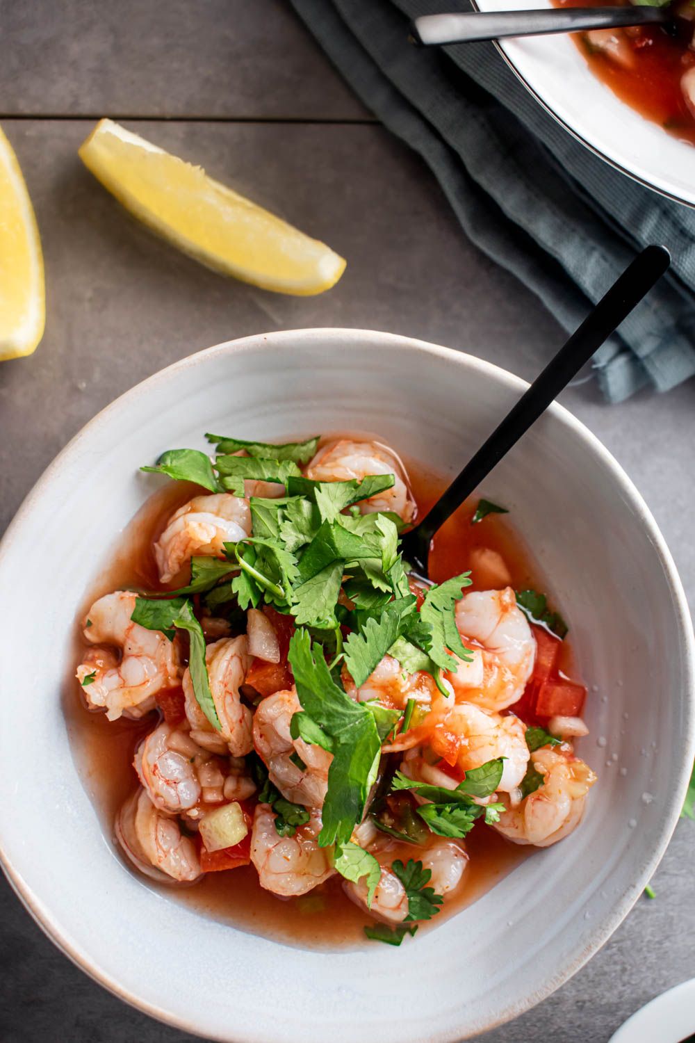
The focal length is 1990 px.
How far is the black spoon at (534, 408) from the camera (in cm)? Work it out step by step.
Edges: (659, 245), (409, 562)
Physical span across the line of sight ≈ 9.3 cm
Span in the image = √((659 - 409)² + (562 - 245)²) = 404 px
Depth = focal length · physical span / span in the image = 1990 · 9.3 / 404 = 45.8 cm
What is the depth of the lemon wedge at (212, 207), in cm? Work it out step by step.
Edges: (82, 143), (326, 292)
Physical span across the line of sight ≈ 7.2 cm
Span in the image = √((326 - 82)² + (292 - 143)²) = 286 px
Depth = focal length · physical span / span in the image = 1990 · 7.2 / 286 = 50.1 cm
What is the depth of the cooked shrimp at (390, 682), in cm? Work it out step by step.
Edges: (341, 671), (438, 692)
Physical span across the line of sight ≈ 2.3 cm
Span in the image = √((438 - 341)² + (692 - 671)²) = 99 px
Depth = focal length · physical span / span in the image = 1990 · 2.3 / 99 = 46.2 cm
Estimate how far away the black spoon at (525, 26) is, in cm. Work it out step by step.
Edges: (413, 33), (665, 10)
Physical span across the line of sight ≈ 6.0 cm
Span in the image = √((665 - 413)² + (33 - 10)²) = 253 px
Depth = focal length · physical span / span in the image = 1990 · 6.0 / 253 = 47.2 cm
